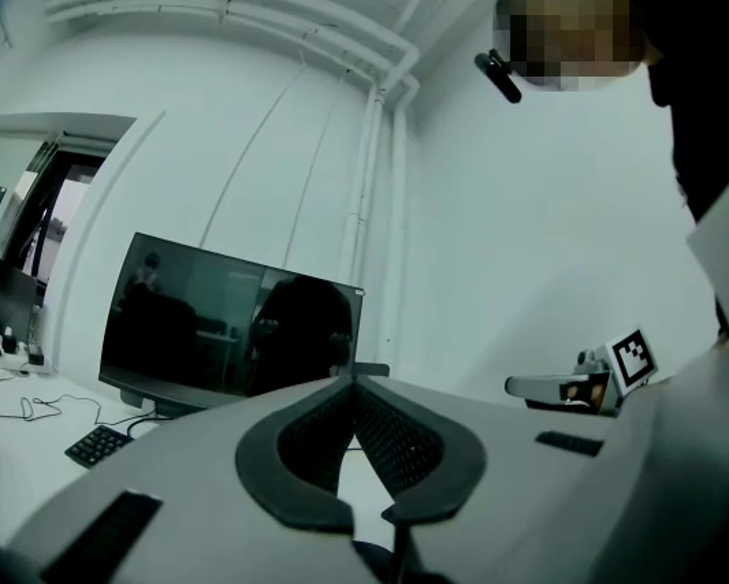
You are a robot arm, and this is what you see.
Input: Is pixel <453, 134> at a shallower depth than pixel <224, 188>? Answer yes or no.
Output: no
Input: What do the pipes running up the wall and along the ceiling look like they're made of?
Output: white-painted metal or plastic
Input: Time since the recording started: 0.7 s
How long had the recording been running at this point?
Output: 0.7 s
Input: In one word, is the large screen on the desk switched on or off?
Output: off
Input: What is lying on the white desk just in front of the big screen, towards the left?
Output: a black keyboard
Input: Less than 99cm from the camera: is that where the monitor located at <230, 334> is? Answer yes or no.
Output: yes
